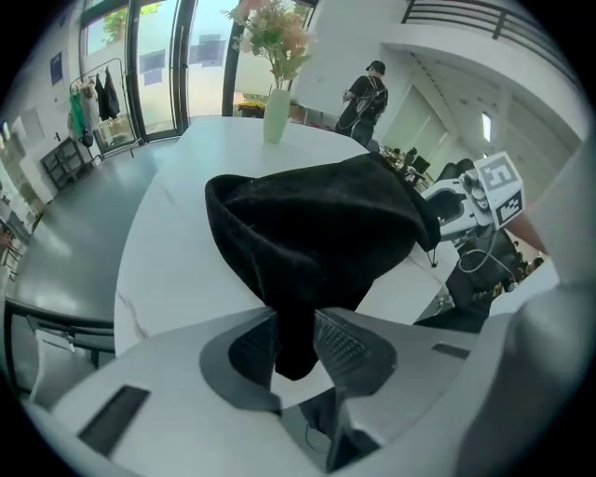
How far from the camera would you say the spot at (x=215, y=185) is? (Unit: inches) 5.8 inches.
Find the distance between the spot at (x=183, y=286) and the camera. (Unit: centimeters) 10.4 centimeters.
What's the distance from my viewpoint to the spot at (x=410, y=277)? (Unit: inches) 7.0 inches.
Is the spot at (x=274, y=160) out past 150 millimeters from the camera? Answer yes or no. Yes.
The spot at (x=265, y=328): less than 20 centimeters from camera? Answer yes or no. Yes.
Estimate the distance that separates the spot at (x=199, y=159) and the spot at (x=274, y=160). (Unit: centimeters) 14.4 centimeters.
